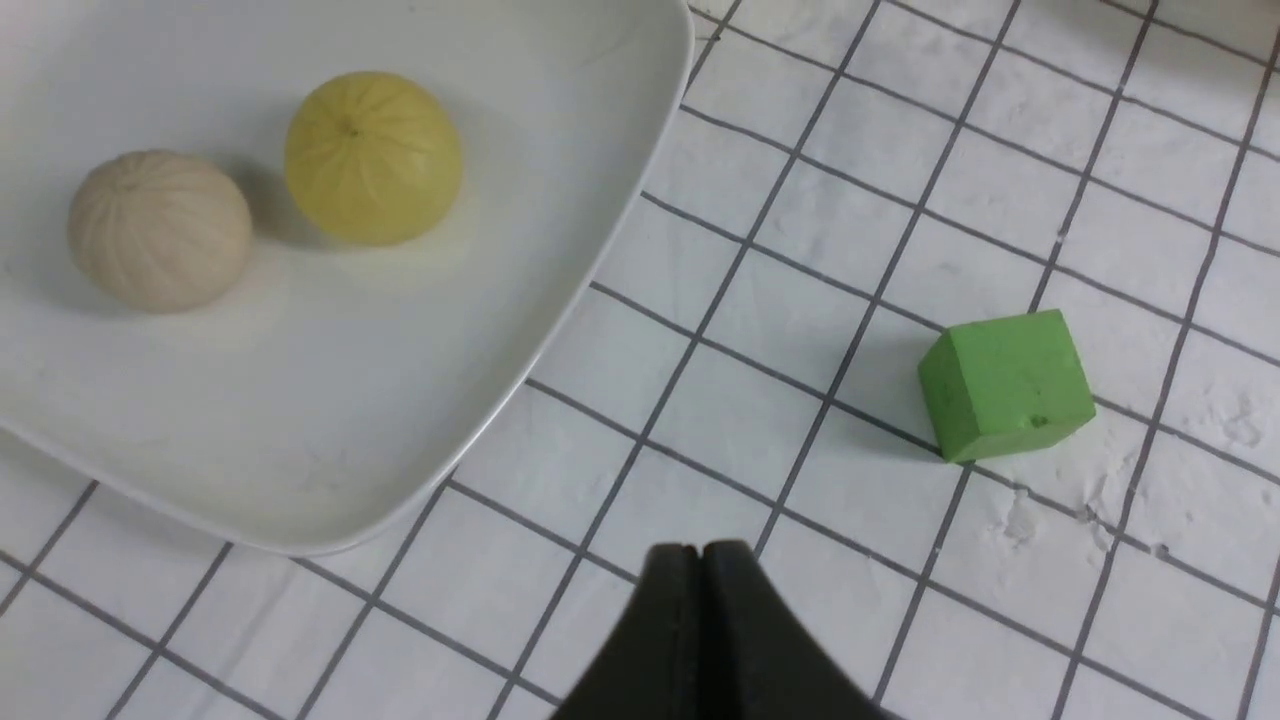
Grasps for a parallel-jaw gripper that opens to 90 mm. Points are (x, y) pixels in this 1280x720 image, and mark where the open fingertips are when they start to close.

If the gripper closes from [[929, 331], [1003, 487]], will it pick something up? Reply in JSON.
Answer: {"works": true}

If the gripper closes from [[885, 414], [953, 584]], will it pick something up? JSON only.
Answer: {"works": false, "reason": "slips"}

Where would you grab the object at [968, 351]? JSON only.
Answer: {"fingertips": [[866, 433], [1117, 391]]}

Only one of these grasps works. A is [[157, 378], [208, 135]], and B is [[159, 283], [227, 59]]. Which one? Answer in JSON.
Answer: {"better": "A", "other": "finger_hits_object"}

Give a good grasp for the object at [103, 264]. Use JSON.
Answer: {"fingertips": [[122, 335], [233, 168]]}

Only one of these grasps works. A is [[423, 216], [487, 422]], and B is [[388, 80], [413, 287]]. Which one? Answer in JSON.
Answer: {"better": "B", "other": "finger_hits_object"}

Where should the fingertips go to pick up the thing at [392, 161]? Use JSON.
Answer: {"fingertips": [[314, 260], [454, 109]]}

